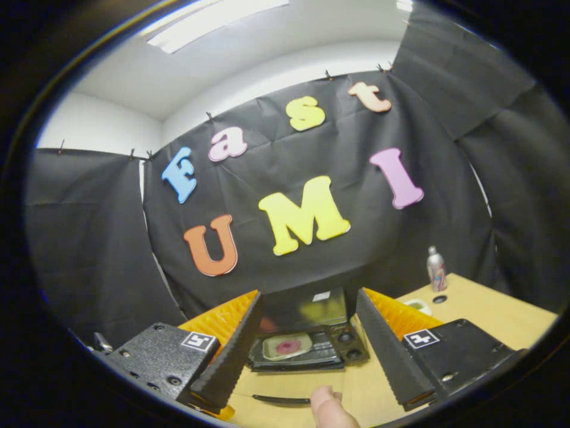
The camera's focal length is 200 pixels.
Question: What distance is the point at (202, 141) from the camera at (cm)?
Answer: 100.7

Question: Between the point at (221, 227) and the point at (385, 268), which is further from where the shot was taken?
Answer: point at (221, 227)

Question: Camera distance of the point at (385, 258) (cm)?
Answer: 68.4

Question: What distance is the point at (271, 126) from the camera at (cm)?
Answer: 96.0

